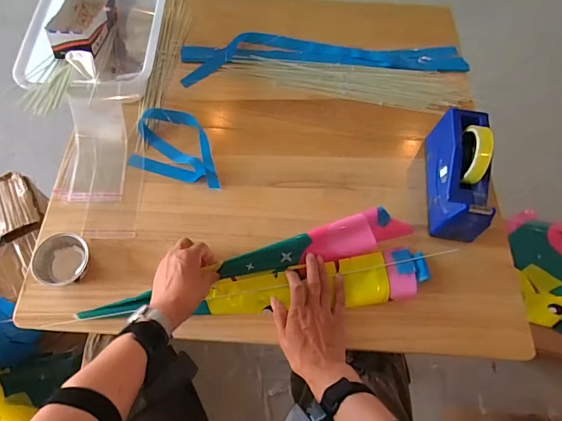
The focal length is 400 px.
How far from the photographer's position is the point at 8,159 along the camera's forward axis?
128.7 centimetres

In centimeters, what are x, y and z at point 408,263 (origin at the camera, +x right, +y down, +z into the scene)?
(20.4, 8.6, 65.7)

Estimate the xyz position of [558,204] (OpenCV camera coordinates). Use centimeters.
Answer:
(107.2, -2.3, 163.7)

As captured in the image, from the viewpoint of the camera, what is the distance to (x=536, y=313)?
1.160m

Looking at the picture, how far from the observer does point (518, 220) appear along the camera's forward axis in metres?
1.265

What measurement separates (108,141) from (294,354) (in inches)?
19.46

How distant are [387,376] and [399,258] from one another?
0.601 feet

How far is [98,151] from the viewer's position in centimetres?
70.1

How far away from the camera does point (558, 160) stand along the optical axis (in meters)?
1.667

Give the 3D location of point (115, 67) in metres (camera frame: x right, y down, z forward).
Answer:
(-0.365, -0.316, 0.847)

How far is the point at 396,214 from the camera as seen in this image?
70.4cm

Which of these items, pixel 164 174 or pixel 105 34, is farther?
pixel 105 34

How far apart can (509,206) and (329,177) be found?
4.731 ft

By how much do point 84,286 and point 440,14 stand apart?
2.966ft

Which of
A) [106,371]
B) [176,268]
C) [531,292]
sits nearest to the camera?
[106,371]

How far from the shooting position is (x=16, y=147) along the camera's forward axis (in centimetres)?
130.7

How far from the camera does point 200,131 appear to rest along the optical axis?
71.7 centimetres

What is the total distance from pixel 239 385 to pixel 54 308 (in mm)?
615

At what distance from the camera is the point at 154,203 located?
26.25 inches

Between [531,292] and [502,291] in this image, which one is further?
[531,292]

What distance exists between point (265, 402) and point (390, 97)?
81.1 centimetres

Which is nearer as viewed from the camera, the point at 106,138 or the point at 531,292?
the point at 106,138

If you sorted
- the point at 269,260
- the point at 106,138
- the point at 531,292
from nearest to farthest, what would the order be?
the point at 269,260 → the point at 106,138 → the point at 531,292
